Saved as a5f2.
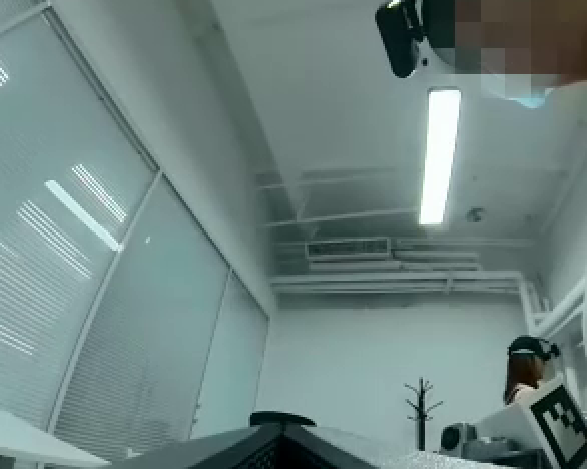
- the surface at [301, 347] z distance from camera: 3.43 metres
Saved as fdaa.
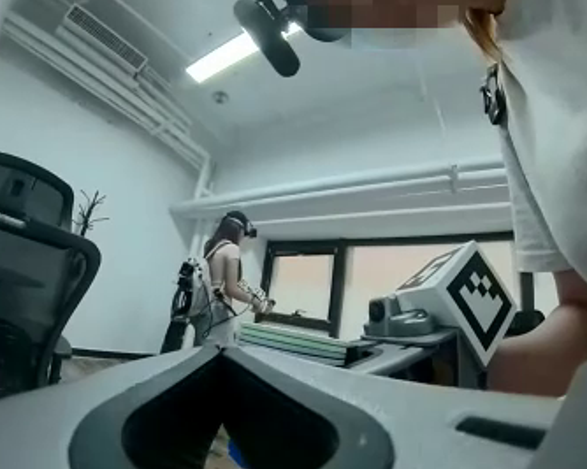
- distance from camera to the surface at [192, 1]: 1.87 metres
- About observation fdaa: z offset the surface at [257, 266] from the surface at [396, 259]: 0.70 metres
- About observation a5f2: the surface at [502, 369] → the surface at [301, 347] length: 2.29 metres
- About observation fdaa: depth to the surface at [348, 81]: 2.77 metres
